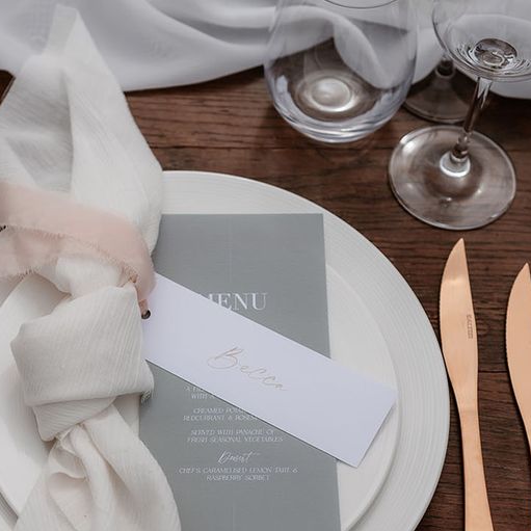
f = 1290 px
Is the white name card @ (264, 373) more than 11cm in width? no
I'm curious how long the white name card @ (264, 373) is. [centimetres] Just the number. 14
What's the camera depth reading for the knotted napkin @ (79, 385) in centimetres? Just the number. 63
